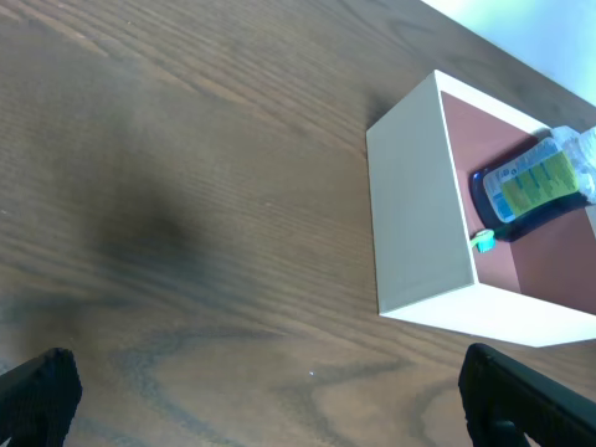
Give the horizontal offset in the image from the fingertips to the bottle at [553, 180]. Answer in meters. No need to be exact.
right by 0.26
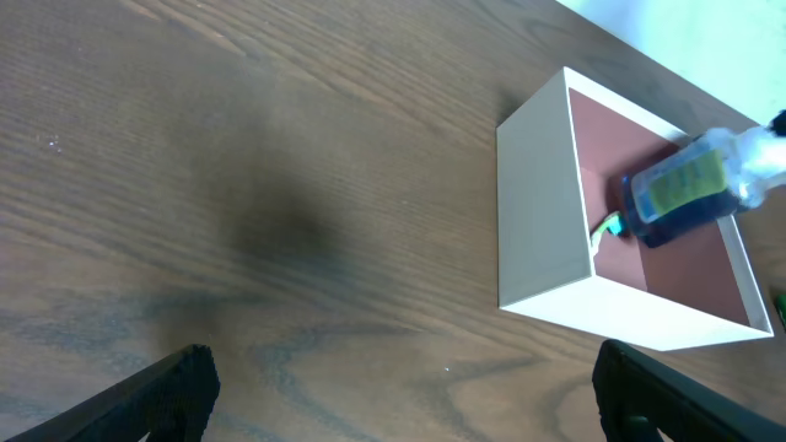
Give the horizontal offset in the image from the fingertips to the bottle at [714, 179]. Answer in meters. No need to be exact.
right by 0.27
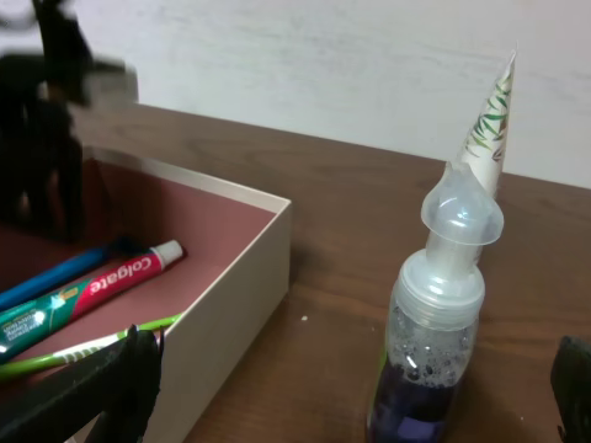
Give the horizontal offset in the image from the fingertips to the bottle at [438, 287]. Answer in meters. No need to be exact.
right by 0.04
